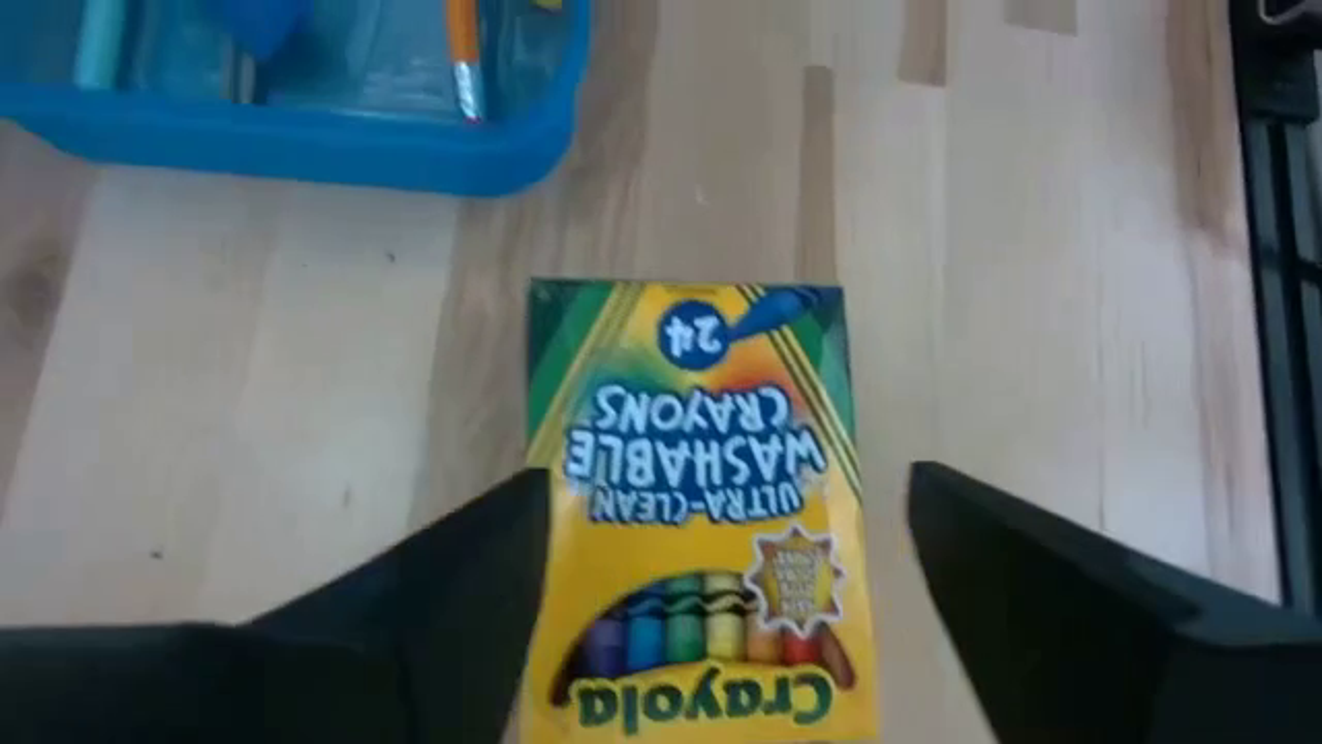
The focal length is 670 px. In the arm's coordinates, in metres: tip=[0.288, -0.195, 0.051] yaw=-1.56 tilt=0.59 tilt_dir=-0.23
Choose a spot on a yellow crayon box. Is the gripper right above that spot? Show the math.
Yellow crayon box: at (693, 507)
Going straight down, the gripper lands at: (697, 501)
Gap right in the image ≈ -0.001 m
Gap up in the image ≈ -0.001 m
Image right, in the arm's axes = (cos(yaw), sin(yaw)) = (cos(-1.56), sin(-1.56)) = (0.011, -1.000)
Image up, in the arm's axes = (-sin(yaw), cos(yaw)) = (1.000, 0.011)
Move = gap right × image right + gap up × image up = -0.001 × (0.011, -1.000) + (-0.001) × (1.000, 0.011) = (-0.001, 0.001) m
New position = tip + move = (0.288, -0.195) + (-0.001, 0.001) = (0.287, -0.194) m
Length of the move = √((-0.001)² + 0.001²) = 0.001 m
Lined up (within 0.02 m)? 0.001 < 0.02, so yes
